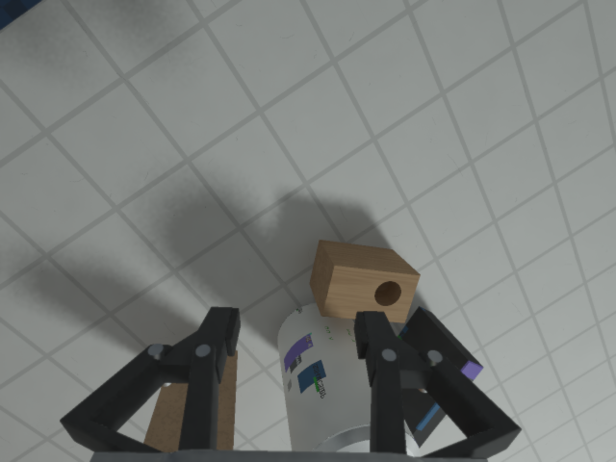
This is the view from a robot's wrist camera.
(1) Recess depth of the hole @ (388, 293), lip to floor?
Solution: 19 millimeters.
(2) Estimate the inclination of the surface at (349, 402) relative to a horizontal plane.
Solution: 90 degrees.
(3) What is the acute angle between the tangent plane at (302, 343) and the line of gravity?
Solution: 0 degrees.
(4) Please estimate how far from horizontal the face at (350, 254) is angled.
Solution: 90 degrees.
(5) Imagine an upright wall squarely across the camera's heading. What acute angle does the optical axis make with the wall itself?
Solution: 21 degrees.
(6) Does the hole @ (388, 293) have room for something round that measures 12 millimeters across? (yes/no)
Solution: Yes.
